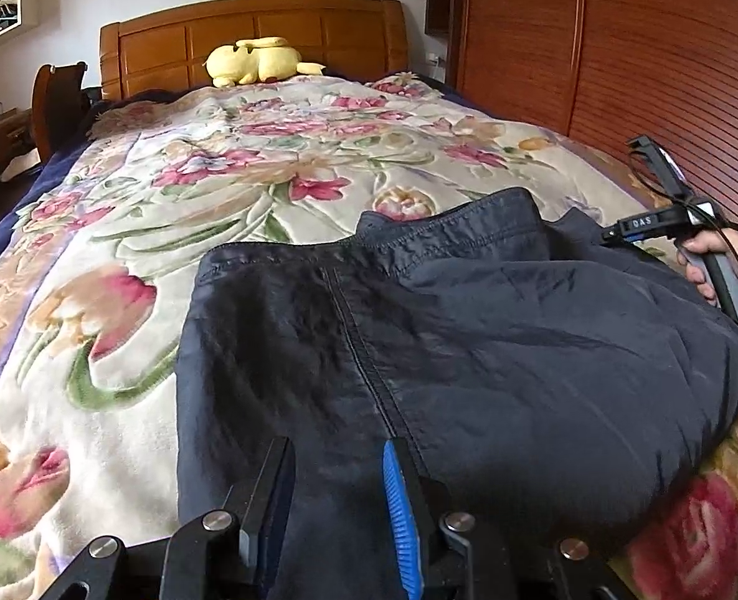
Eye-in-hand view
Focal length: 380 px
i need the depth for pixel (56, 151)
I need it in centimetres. 83.6 cm
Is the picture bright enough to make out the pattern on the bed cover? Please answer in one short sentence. Yes, the light is good enough for the flowers on the cover to show clearly.
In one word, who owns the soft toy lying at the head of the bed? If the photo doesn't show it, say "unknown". Unknown
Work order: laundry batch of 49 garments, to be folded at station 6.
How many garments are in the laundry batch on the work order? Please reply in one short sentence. The batch has 49 garments.
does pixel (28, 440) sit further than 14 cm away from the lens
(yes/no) Yes
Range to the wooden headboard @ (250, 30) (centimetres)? 137.6 cm
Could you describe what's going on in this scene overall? A dark garment is spread out on a bed with a flower-patterned cover, and gripper jaws reach in from the bottom edge. At the right, a hand holds another gripper-like device near the fabric. A yellow soft toy lies by the headboard, and reddish-brown wooden panelling stands along the right side.
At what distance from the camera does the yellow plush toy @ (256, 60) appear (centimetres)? 127.3 cm
